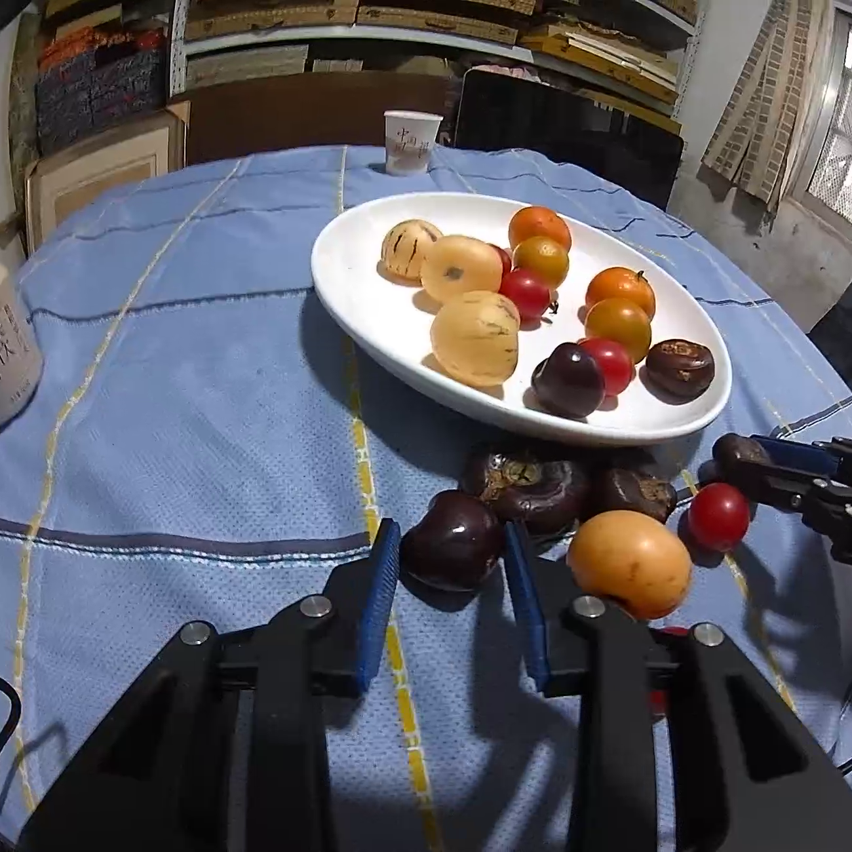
### Once the image is turned upside down by a half-turn rotation, is the dark plum at <453, 540> on the left or right of the orange fruit at <630, 563>?
Right.

### If the picture were flipped upside down, would the cherry tomato at <719, 515> be below the paper cup at <411, 143>?
No.

### Is it untrue that the paper cup at <411, 143> is not left of the cherry tomato at <719, 515>?
Yes.

### If this photo were mirrored left-to-right, would the cherry tomato at <719, 515> then appear to the left of the paper cup at <411, 143>?
Yes.

### Suppose you set the paper cup at <411, 143> and the dark plum at <453, 540> one over the other. Which one could fully conceal the other beneath it, the paper cup at <411, 143> or the dark plum at <453, 540>?
The paper cup.

### Would the gripper need to open less wide for the cherry tomato at <719, 515> than for the paper cup at <411, 143>?
Yes.

